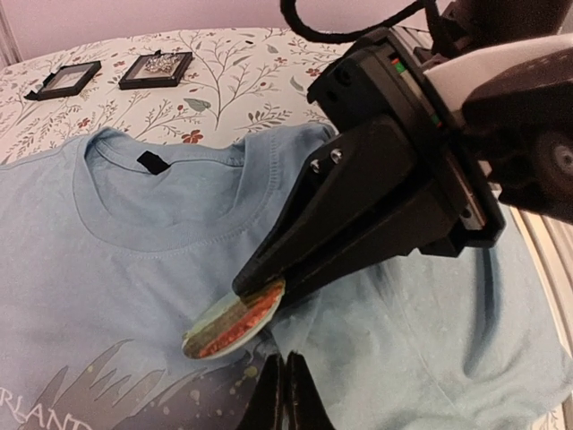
How far does the brooch at pixel 235,321 sit from the shirt at pixel 161,214 in cm? Round it.
Answer: 12 centimetres
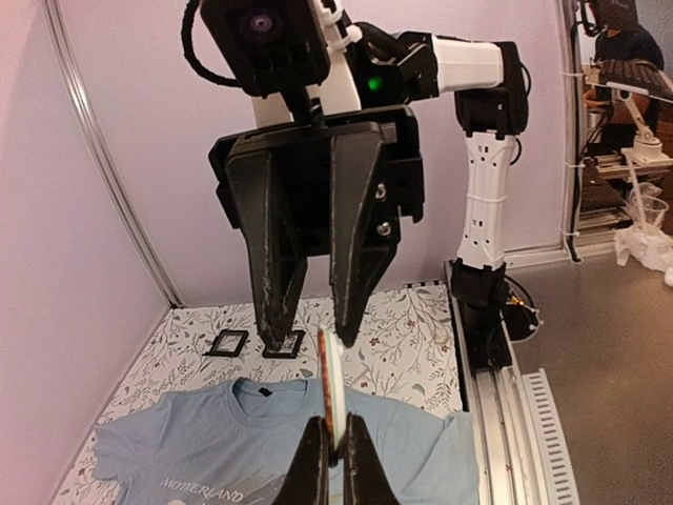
How far does the surface at 442,236 sit from the surface at 326,457 in cm? Round it.
Answer: 72 centimetres
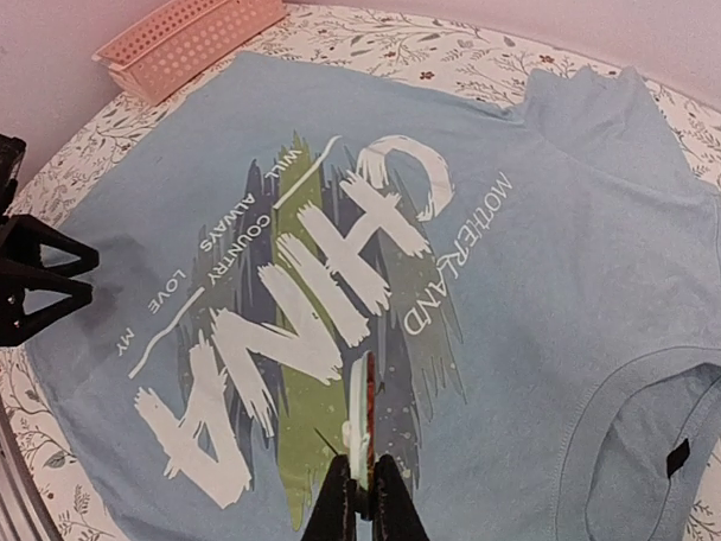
How far does the surface at 557,510 sit from the surface at 218,42 in cm? Round it.
Answer: 66 centimetres
